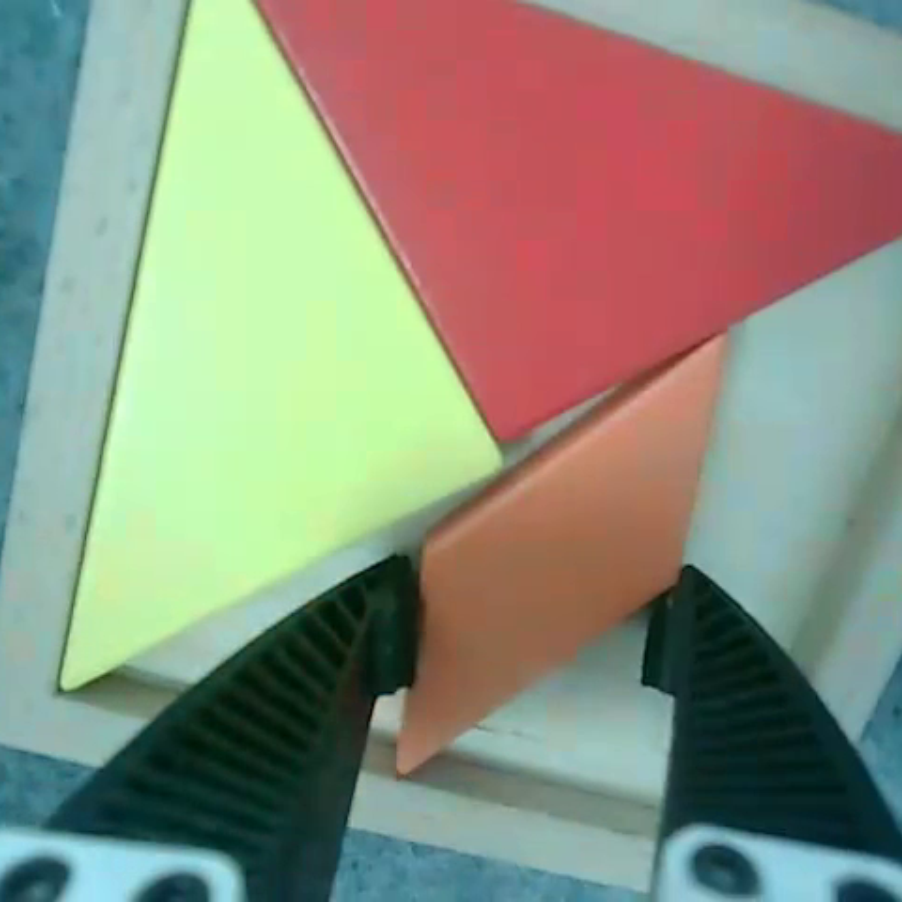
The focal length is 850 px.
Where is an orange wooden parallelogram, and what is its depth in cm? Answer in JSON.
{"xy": [560, 545], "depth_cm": 11.5}
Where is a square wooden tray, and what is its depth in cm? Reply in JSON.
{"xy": [34, 510], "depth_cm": 11.5}
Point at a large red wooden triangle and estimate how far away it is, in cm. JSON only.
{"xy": [607, 209], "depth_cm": 10.6}
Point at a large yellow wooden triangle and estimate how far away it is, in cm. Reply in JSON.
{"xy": [271, 376], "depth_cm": 11.2}
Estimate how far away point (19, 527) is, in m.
0.116
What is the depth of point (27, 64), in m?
0.102
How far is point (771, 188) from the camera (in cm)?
10.5
